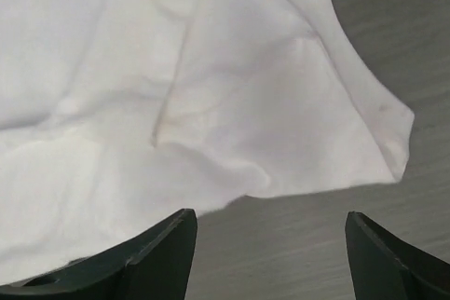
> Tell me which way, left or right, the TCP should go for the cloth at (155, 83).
Left.
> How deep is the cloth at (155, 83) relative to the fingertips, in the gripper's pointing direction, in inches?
About 5.3 in.
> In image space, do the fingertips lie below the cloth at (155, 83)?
Yes.
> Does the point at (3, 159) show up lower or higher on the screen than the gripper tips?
Higher.
